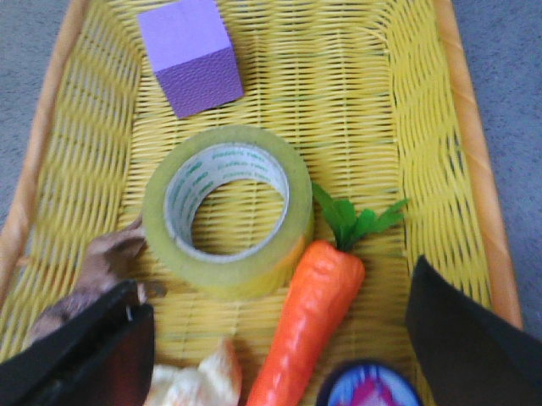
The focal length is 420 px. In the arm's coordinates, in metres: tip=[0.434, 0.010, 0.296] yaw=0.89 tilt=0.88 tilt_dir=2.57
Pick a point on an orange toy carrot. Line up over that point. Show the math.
Orange toy carrot: at (309, 314)
Going straight down, the gripper lands at: (312, 369)
Error right in the image ≈ 0.001 m
Error up in the image ≈ 0.029 m
Image right, in the arm's axes = (cos(yaw), sin(yaw)) = (cos(0.89), sin(0.89)) = (0.629, 0.777)
Image up, in the arm's axes = (-sin(yaw), cos(yaw)) = (-0.777, 0.629)
Move = error right × image right + error up × image up = 0.001 × (0.629, 0.777) + 0.029 × (-0.777, 0.629) = (-0.022, 0.019) m
Goal = tip + move = (0.434, 0.010) + (-0.022, 0.019) = (0.412, 0.029) m
Length of the move = √((-0.022)² + 0.019²) = 0.029 m
Lined up before the move (within 0.02 m)? 0.029 ≥ 0.02, so no
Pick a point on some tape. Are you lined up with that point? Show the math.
Tape: at (227, 207)
Going straight down, the gripper lands at: (312, 369)
Error right in the image ≈ -0.060 m
Error up in the image ≈ 0.121 m
Image right, in the arm's axes = (cos(yaw), sin(yaw)) = (cos(0.89), sin(0.89)) = (0.629, 0.777)
Image up, in the arm's axes = (-sin(yaw), cos(yaw)) = (-0.777, 0.629)
Move = error right × image right + error up × image up = -0.060 × (0.629, 0.777) + 0.121 × (-0.777, 0.629) = (-0.132, 0.029) m
Goal = tip + move = (0.434, 0.010) + (-0.132, 0.029) = (0.302, 0.039) m
Length of the move = √((-0.132)² + 0.029²) = 0.135 m
Lined up (within 0.02 m)? 0.135 ≥ 0.02, so no
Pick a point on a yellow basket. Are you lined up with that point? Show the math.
Yellow basket: at (428, 144)
Going straight down, the gripper lands at: (312, 369)
Error right in the image ≈ 0.087 m
Error up in the image ≈ 0.136 m
Image right, in the arm's axes = (cos(yaw), sin(yaw)) = (cos(0.89), sin(0.89)) = (0.629, 0.777)
Image up, in the arm's axes = (-sin(yaw), cos(yaw)) = (-0.777, 0.629)
Move = error right × image right + error up × image up = 0.087 × (0.629, 0.777) + 0.136 × (-0.777, 0.629) = (-0.051, 0.153) m
Goal = tip + move = (0.434, 0.010) + (-0.051, 0.153) = (0.383, 0.163) m
Length of the move = √((-0.051)² + 0.153²) = 0.161 m
Lined up (within 0.02 m)? 0.161 ≥ 0.02, so no
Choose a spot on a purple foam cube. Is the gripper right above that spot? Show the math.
Purple foam cube: at (190, 57)
Going straight down, the gripper lands at: (312, 369)
Error right in the image ≈ -0.071 m
Error up in the image ≈ 0.204 m
Image right, in the arm's axes = (cos(yaw), sin(yaw)) = (cos(0.89), sin(0.89)) = (0.629, 0.777)
Image up, in the arm's axes = (-sin(yaw), cos(yaw)) = (-0.777, 0.629)
Move = error right × image right + error up × image up = -0.071 × (0.629, 0.777) + 0.204 × (-0.777, 0.629) = (-0.203, 0.073) m
Goal = tip + move = (0.434, 0.010) + (-0.203, 0.073) = (0.231, 0.083) m
Length of the move = √((-0.203)² + 0.073²) = 0.216 m
Lined up (within 0.02 m)? 0.216 ≥ 0.02, so no
